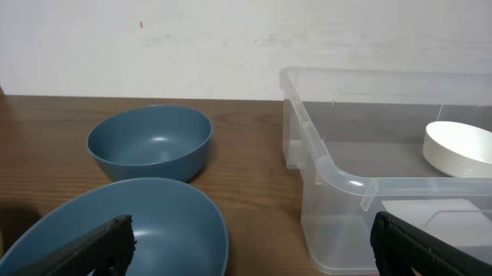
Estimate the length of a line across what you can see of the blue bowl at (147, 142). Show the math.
Physical size: about 14.8 cm
Edge pixels: (87, 142), (207, 143)
Size in pixels = sqrt((207 - 87)^2 + (143 - 142)^2) = 120 px
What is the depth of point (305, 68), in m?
0.383
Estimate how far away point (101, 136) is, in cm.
33.7
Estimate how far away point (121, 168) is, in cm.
27.7
